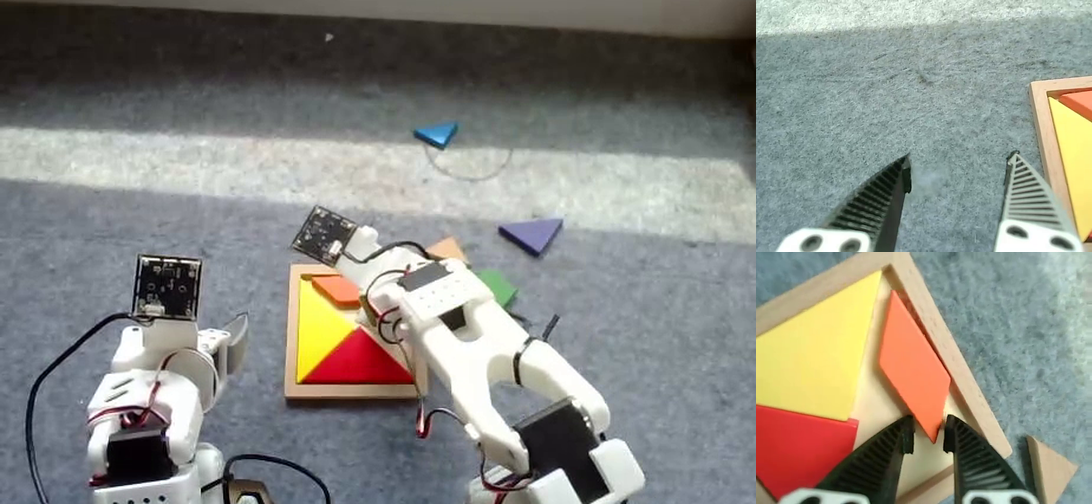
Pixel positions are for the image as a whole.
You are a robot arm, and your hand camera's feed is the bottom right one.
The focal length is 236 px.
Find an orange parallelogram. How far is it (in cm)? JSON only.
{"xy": [910, 364], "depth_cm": 11.1}
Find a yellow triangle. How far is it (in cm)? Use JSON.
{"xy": [814, 362], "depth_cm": 10.2}
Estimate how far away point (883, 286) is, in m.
0.109
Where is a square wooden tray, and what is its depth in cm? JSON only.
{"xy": [937, 336], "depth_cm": 11.3}
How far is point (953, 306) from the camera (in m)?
0.120
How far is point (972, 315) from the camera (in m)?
0.123
